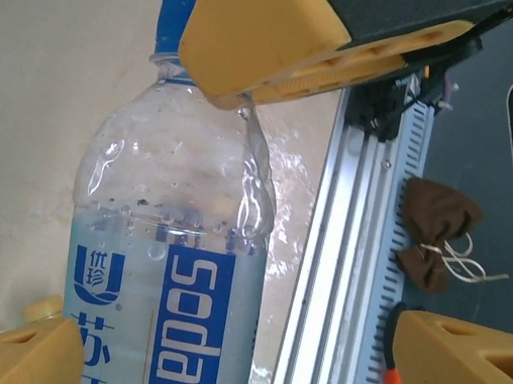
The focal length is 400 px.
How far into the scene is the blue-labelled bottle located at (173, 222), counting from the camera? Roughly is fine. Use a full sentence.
From where the picture was taken, the blue-labelled bottle located at (173, 222) is about 90 millimeters away.
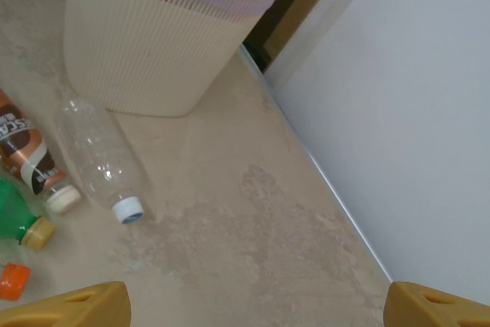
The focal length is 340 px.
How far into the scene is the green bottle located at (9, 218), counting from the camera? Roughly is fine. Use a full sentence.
From where the picture was taken, the green bottle located at (9, 218) is about 313 millimeters away.
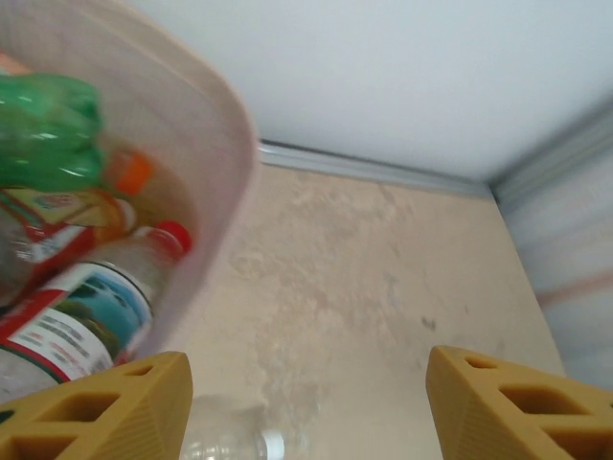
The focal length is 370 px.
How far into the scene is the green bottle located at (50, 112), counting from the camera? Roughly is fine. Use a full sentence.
From where the picture was taken, the green bottle located at (50, 112) is about 188 millimeters away.
